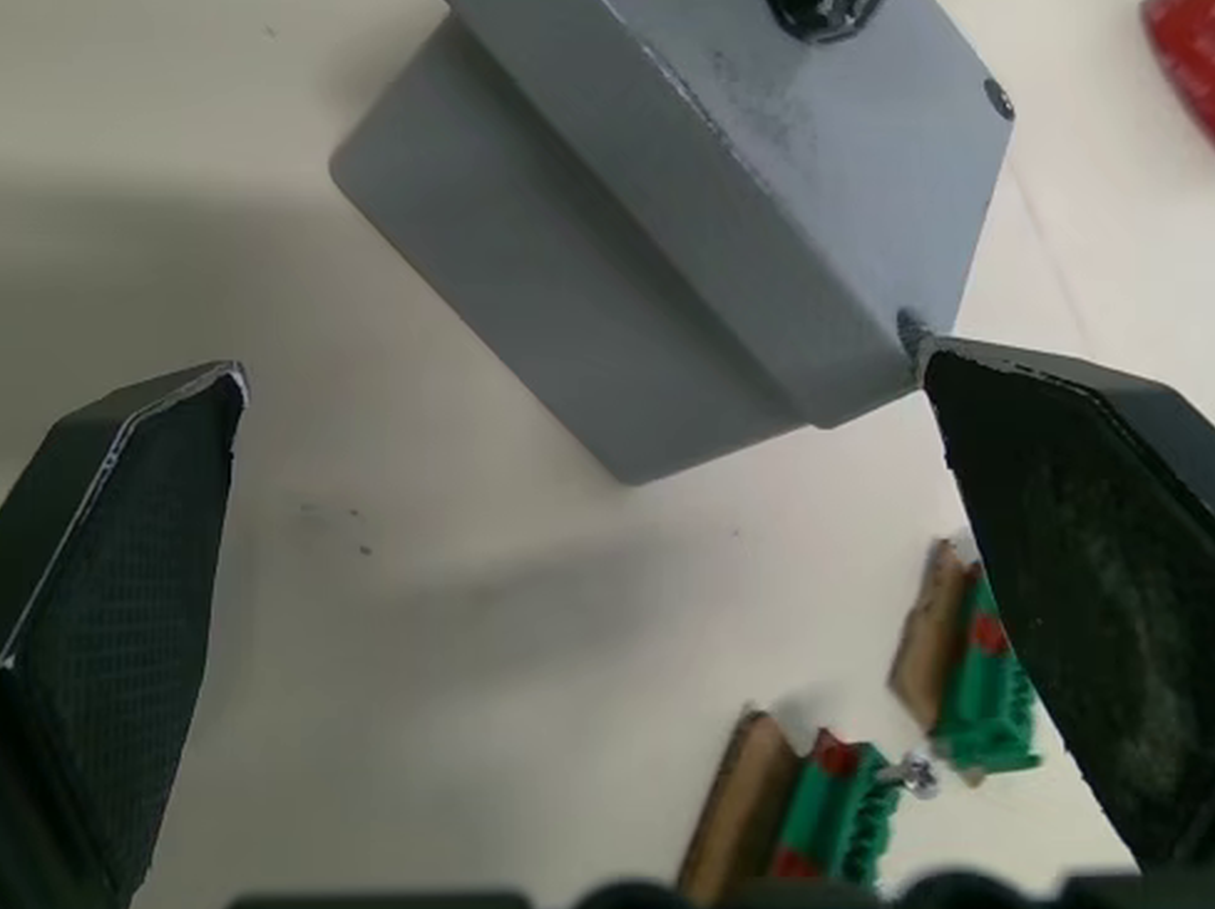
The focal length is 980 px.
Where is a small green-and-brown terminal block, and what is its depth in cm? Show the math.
Position in the image: (838, 813)
Endpoints: (791, 801), (891, 831)
Size in the image = sqrt((891 - 791)^2 + (831 - 801)^2) = 104 px
True size: about 1.4 cm
Distance = focal length * true size / size in the image = 980 * 1.4 / 104 = 13.2 cm
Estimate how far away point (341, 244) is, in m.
0.144
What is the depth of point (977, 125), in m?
0.141
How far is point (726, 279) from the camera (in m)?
0.108
